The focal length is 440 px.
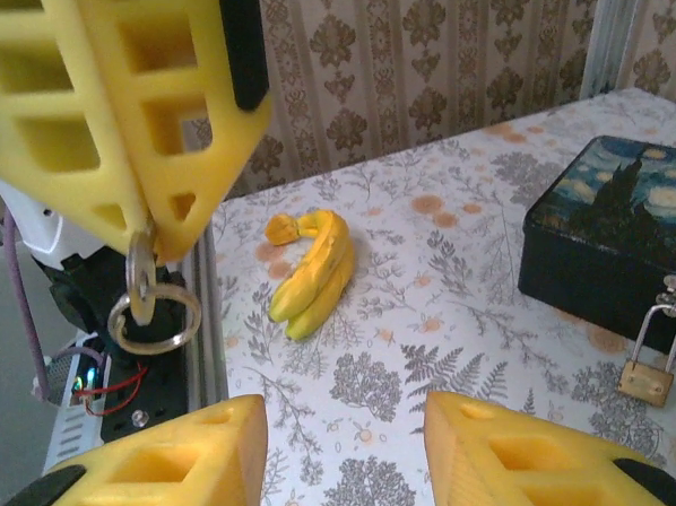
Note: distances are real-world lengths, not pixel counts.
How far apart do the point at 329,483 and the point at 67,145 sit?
30.7cm

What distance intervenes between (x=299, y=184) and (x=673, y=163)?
0.441 m

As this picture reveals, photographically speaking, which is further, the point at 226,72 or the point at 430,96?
the point at 430,96

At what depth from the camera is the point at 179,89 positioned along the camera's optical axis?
0.070 meters

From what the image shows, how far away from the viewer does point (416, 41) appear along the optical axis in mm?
660

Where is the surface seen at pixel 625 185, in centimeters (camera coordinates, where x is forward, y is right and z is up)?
(38.5, 25.5, 6.0)

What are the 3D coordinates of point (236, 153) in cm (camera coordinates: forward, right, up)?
(7.8, -1.8, 1.8)

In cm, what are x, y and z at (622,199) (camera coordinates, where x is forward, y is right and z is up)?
(37.2, 24.3, 4.6)

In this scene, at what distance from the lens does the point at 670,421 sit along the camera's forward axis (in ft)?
1.022

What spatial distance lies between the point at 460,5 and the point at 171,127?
69.5cm

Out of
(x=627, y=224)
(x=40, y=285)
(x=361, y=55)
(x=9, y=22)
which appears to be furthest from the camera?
(x=361, y=55)

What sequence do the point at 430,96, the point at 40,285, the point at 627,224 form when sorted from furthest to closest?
the point at 430,96
the point at 40,285
the point at 627,224

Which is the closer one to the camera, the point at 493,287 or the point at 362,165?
the point at 493,287

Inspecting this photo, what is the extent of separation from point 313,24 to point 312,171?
0.226 m

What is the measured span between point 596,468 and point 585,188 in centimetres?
39.0

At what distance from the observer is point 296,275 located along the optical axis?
406 millimetres

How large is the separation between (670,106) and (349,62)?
0.483m

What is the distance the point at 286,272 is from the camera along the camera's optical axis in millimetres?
501

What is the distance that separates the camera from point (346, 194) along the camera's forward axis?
0.603 meters

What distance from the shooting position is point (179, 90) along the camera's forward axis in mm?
70

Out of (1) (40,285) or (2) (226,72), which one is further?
(1) (40,285)

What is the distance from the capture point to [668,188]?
1.226 feet

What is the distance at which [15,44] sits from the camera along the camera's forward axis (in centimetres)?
6.3
